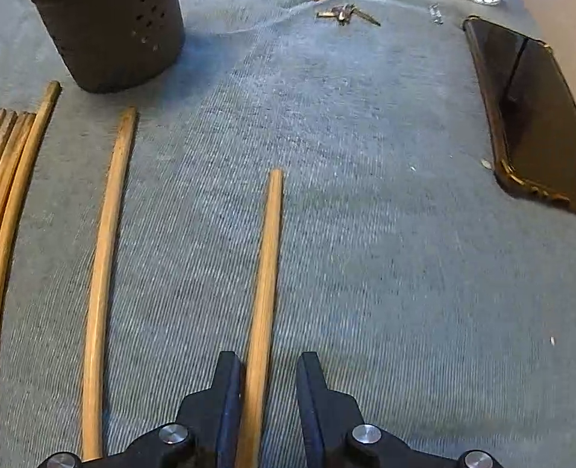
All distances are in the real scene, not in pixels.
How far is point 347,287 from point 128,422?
9.6 centimetres

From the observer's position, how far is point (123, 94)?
180 mm

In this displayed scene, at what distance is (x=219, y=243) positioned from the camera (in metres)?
0.142

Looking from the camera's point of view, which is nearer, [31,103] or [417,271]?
[417,271]

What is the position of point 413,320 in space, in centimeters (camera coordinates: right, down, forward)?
(4.8, 3.2, 13.2)

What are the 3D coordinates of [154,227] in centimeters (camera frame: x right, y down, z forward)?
(-5.5, -0.3, 14.5)

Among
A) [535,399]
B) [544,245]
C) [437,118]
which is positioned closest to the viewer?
[535,399]

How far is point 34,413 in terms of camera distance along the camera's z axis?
10.8 centimetres

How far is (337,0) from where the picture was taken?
226 mm

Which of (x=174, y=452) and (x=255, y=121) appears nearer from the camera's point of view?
(x=174, y=452)

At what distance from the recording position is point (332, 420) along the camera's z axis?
83 millimetres

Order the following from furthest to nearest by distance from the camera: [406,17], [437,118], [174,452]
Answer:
[406,17]
[437,118]
[174,452]

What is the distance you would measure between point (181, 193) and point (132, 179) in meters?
0.026

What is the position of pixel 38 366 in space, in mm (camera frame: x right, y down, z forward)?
(-100, 52, 117)

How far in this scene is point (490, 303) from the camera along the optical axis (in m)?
0.135

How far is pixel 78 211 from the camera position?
0.148 m

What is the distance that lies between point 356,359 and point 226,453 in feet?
0.219

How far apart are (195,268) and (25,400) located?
0.092 m

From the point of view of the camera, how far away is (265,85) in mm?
182

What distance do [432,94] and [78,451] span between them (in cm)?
24.0

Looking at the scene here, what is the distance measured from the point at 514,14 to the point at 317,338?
1.119 ft

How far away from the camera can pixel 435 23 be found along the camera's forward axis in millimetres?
222

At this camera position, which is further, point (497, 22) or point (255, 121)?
point (497, 22)
